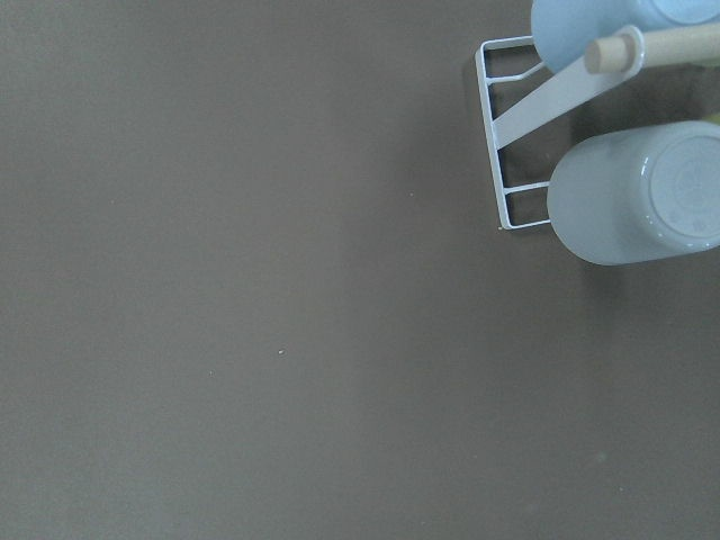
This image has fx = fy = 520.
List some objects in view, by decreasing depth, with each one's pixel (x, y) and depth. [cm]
white mug: [642, 194]; 22.5 cm
white metal mug rack: [608, 63]; 20.6 cm

